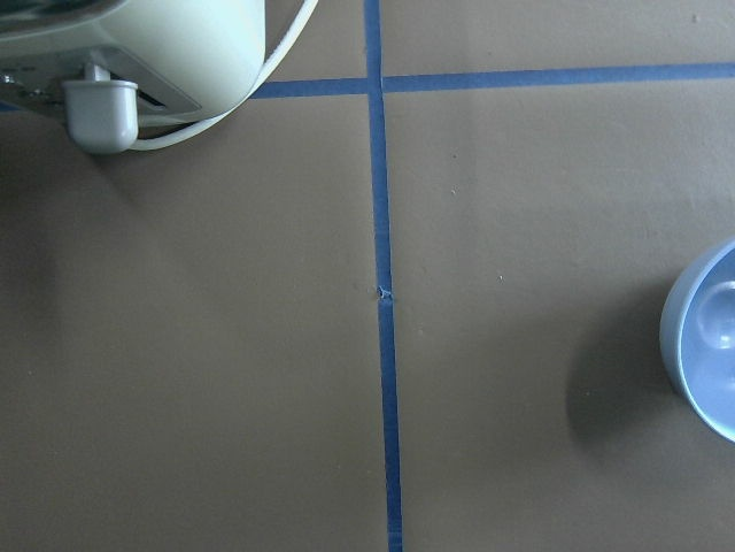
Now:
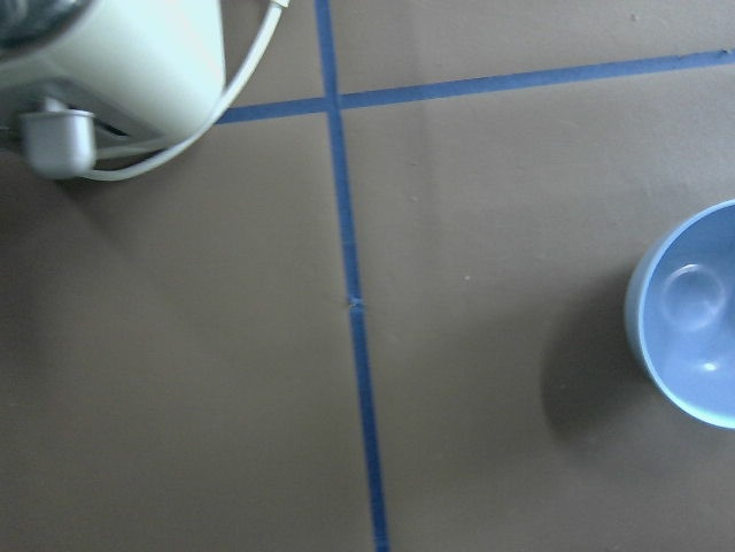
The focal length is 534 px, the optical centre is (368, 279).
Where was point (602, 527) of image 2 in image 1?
[614, 534]
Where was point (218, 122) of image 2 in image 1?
[254, 96]
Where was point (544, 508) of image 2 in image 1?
[559, 513]
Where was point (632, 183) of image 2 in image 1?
[676, 191]
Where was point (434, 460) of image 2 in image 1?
[452, 458]
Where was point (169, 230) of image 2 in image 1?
[197, 207]
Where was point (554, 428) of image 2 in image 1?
[575, 434]
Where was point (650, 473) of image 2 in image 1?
[667, 484]
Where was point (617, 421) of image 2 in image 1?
[639, 431]
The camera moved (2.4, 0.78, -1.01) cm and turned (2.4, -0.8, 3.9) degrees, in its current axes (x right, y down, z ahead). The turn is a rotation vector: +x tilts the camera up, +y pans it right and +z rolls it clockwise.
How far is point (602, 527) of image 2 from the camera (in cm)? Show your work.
Match in image 1: (614, 534)
Lens distortion: small
Corrected for the turn = (614, 534) rotated by (-2.4, 0.8, -3.9) degrees = (646, 546)
Shift in x = 646 - 602 = 44 px
Pixels from centre = 646 - 368 = 278 px
Depth = (focal length * move right - pixels from centre * move ahead) / shift = (534 * 2.4 - 278 * (-1.01)) / 44 = (1281.6 - (-280.78)) / 44 = 1562.38 / 44 = 35.5 cm
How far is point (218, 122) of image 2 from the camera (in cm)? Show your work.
Match in image 1: (254, 96)
Lens distortion: small
Corrected for the turn = (254, 96) rotated by (-2.4, 0.8, -3.9) degrees = (252, 129)
Shift in x = 252 - 218 = 34 px
Pixels from centre = 252 - 368 = -116 px
Depth = (focal length * move right - pixels from centre * move ahead) / shift = (534 * 2.4 - (-116) * (-1.01)) / 34 = (1281.6 - 117.16) / 34 = 1164.44 / 34 = 34.2 cm
